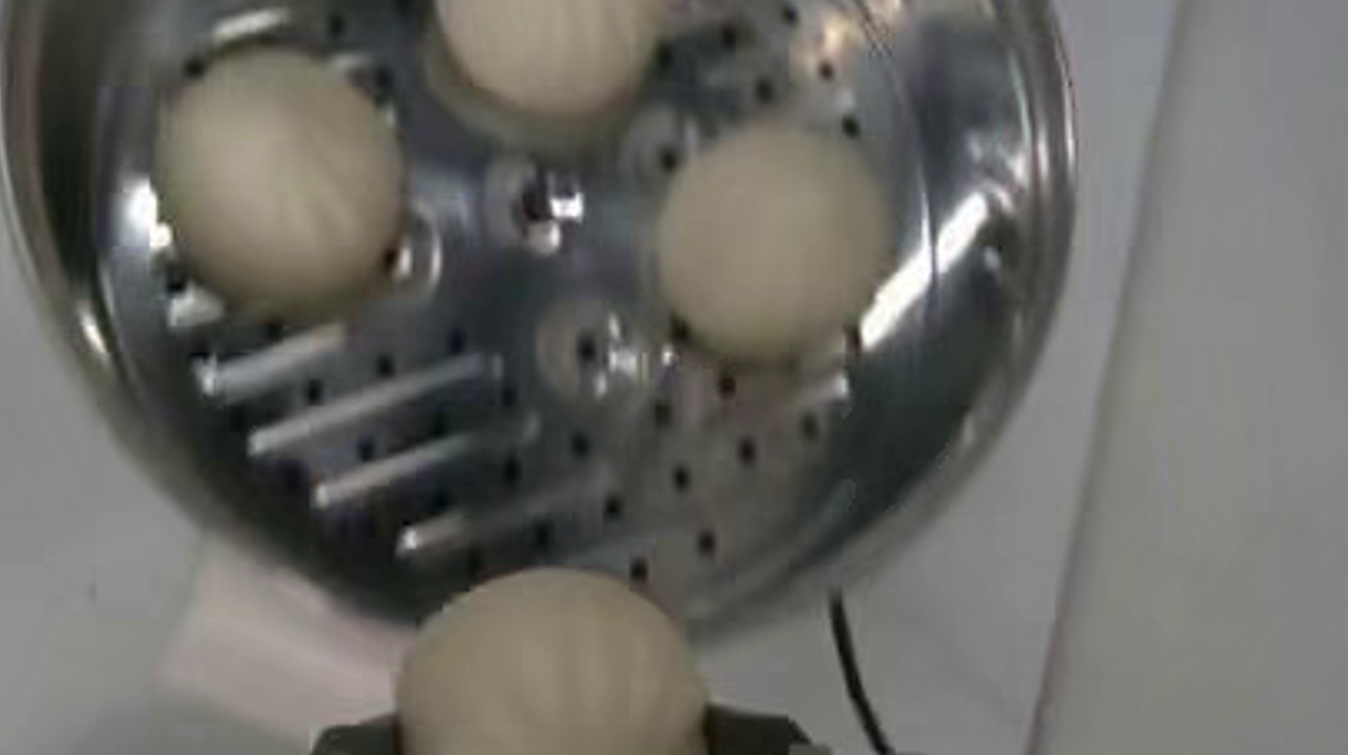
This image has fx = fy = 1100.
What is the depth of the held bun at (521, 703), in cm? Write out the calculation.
Actual span ≈ 6.7 cm
Endpoints: (398, 706), (708, 700)
Span in pixels = √((708 − 398)² + (706 − 700)²) = 310 px
Depth = focal length × actual span ÷ span in pixels = 1100 × 6.7 ÷ 310 = 23.8 cm
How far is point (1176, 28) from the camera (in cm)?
58.3
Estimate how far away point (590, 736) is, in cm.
22.9
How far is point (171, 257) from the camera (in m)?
0.347
